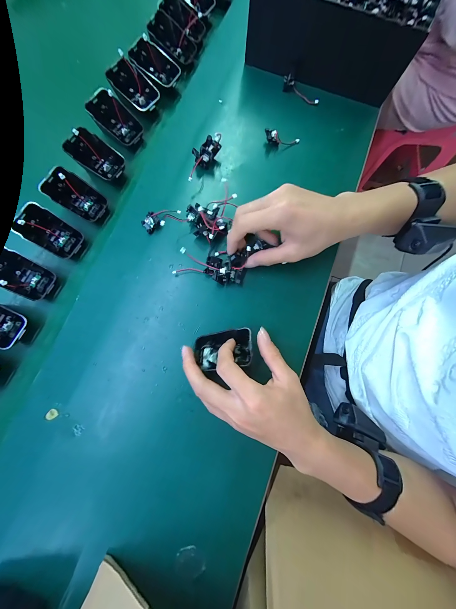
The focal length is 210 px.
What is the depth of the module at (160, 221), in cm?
28.9
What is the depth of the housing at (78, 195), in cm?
28.6
